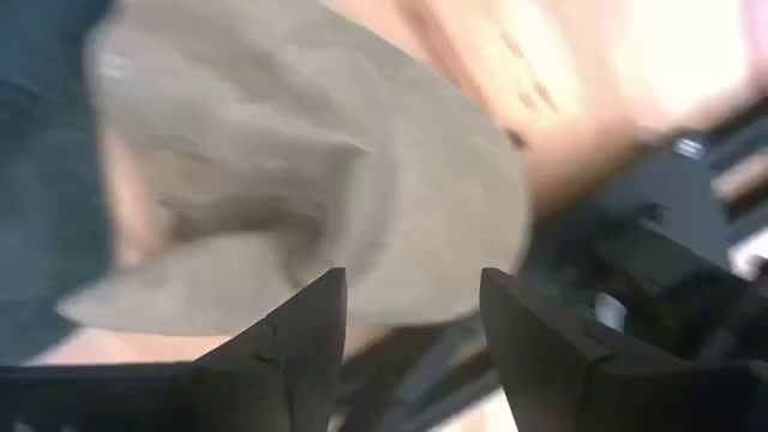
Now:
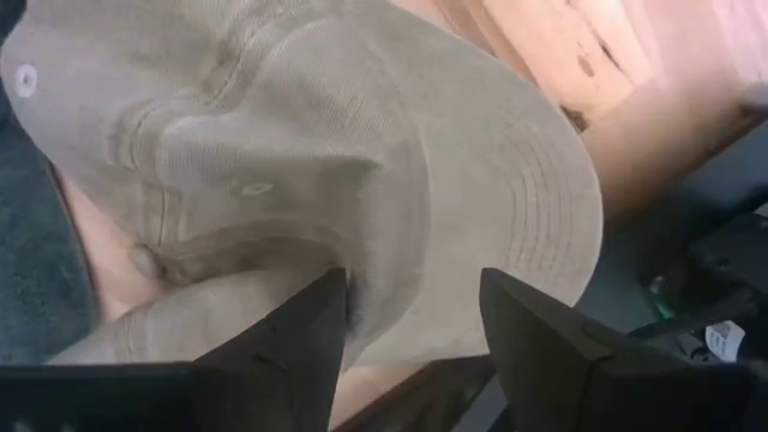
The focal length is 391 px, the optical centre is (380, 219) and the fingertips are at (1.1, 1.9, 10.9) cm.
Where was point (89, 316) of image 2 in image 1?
[106, 261]
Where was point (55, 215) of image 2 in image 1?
[91, 174]
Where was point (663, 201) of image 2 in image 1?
[573, 209]
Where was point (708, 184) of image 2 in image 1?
[609, 197]
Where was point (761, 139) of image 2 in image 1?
[651, 167]
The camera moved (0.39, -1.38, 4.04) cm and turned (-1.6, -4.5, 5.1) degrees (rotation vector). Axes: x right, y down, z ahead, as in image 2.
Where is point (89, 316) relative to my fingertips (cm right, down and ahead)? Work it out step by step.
In image 1: (106, 261)
Lens distortion: small
Corrected for the turn = (106, 261) rotated by (1.6, 4.5, -5.1) degrees = (154, 270)
Parallax in x = 154 - 89 = 65 px
Pixels from centre = 154 - 380 = -226 px
Depth = (focal length × move right - pixels from centre × move ahead) / parallax = (391 × 0.39 - (-226) × 4.04) / 65 = (152.49 - (-913.04)) / 65 = 1065.53 / 65 = 16.4 cm
Right of the camera ≈ -12.4 cm
Down from the camera ≈ 4.1 cm
Offset = (right, down, depth) - fingertips = (-12.4, 4.1, 16.4) - (1.1, 1.9, 10.9) = (-13.5, 2.2, 5.5) cm
If I closed now, would that point be between the fingertips? no
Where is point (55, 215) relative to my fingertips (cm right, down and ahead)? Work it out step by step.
In image 1: (91, 174)
Lens distortion: small
Corrected for the turn = (91, 174) rotated by (1.6, 4.5, -5.1) degrees = (132, 189)
Parallax in x = 132 - 55 = 77 px
Pixels from centre = 132 - 380 = -248 px
Depth = (focal length × move right - pixels from centre × move ahead) / parallax = (391 × 0.39 - (-248) × 4.04) / 77 = (152.49 - (-1001.92)) / 77 = 1154.41 / 77 = 15.0 cm
Right of the camera = (x - centre x) × depth / focal length = (55 - 380) × 15.0 / 391 = -12.5 cm
Down from the camera = (y - centre y) × depth / focal length = (215 - 219) × 15.0 / 391 = -0.2 cm
Offset = (right, down, depth) - fingertips = (-12.5, -0.2, 15.0) - (1.1, 1.9, 10.9) = (-13.6, -2.1, 4.1) cm
If I closed now, would that point be between the fingertips? no
